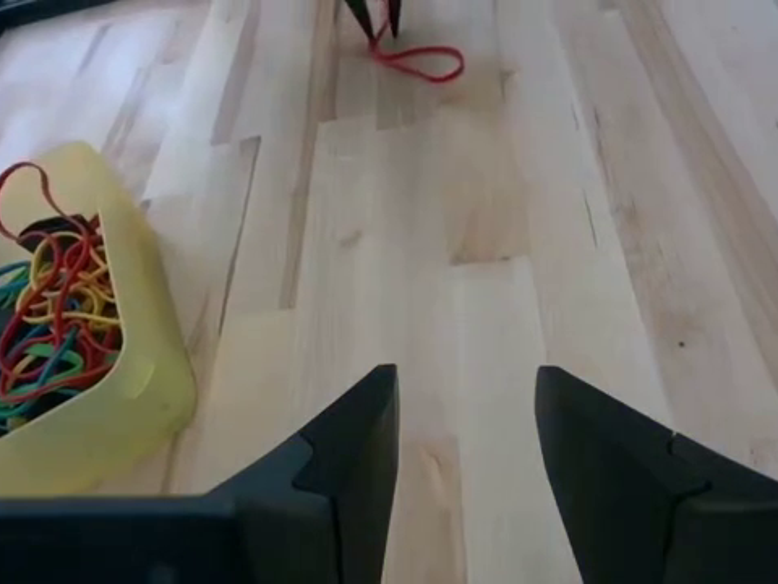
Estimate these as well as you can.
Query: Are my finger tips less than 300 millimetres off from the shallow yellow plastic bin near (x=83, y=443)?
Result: yes
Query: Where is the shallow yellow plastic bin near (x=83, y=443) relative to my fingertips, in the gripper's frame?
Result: left by 160 millimetres, down by 84 millimetres, forward by 97 millimetres
